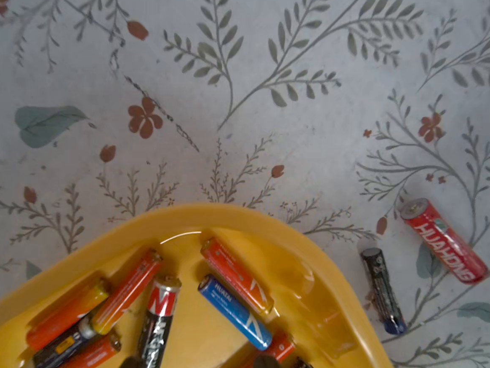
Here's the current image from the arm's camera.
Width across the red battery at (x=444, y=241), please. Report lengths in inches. Looks like 0.6in.
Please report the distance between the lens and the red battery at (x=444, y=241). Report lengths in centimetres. I'd say 14.3cm.
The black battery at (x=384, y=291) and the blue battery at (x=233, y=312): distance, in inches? Around 3.1in, point to point.
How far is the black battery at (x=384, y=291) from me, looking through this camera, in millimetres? It's roughly 145mm from the lens.
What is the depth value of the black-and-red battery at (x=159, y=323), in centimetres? The black-and-red battery at (x=159, y=323) sits about 13.5cm away.
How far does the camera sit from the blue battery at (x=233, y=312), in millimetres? Estimated at 138mm.
